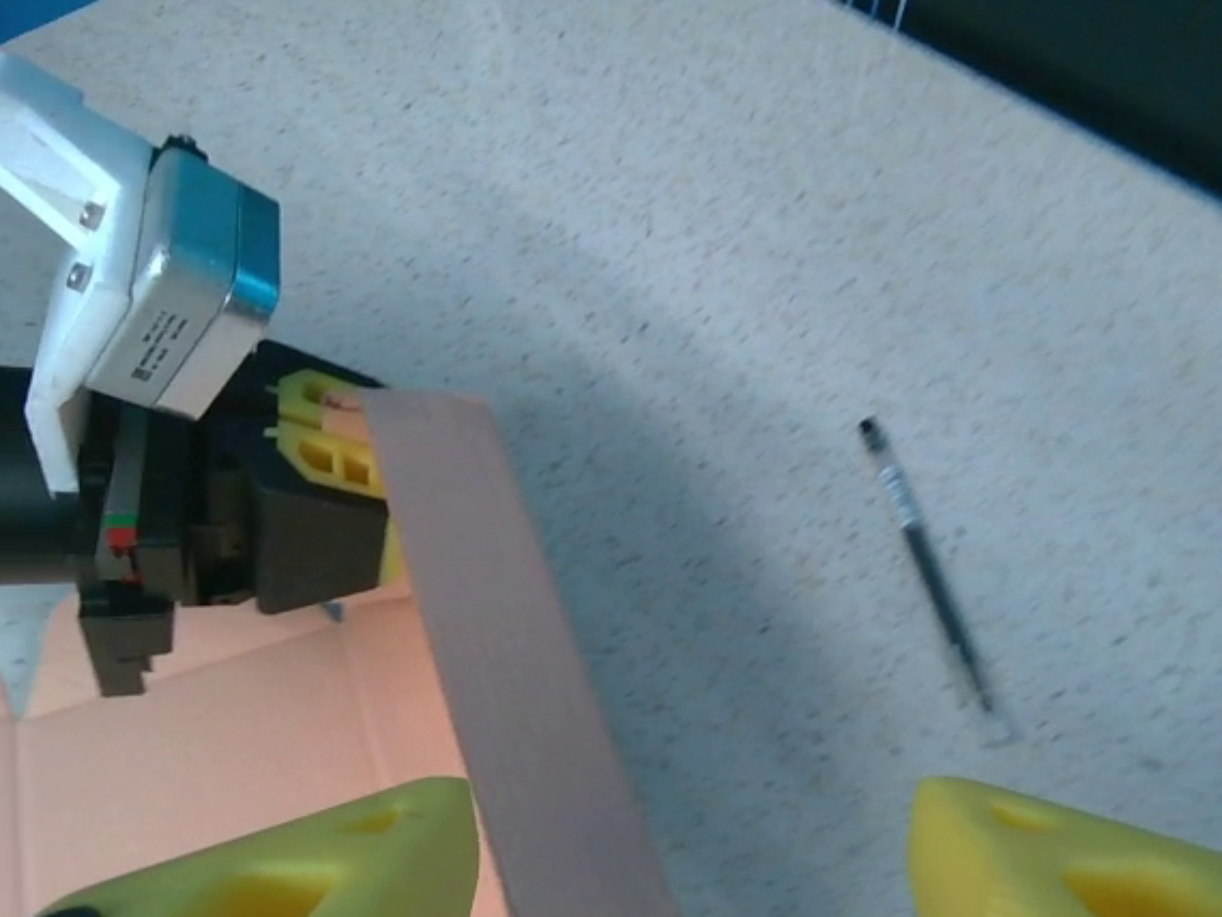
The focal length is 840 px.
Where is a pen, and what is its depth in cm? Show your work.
Location: (961, 649)
Opposite edges: (865, 419), (990, 718)
Apparent size = √((990 - 865)² + (718 - 419)²) = 324 px
True size ≈ 13.3 cm
Depth = focal length · true size / apparent size = 840 · 13.3 / 324 = 34.5 cm
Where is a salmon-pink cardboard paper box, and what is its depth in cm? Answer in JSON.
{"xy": [273, 718], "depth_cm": 30.4}
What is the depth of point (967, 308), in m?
0.403
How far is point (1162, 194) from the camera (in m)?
0.440
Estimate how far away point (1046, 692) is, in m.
0.314
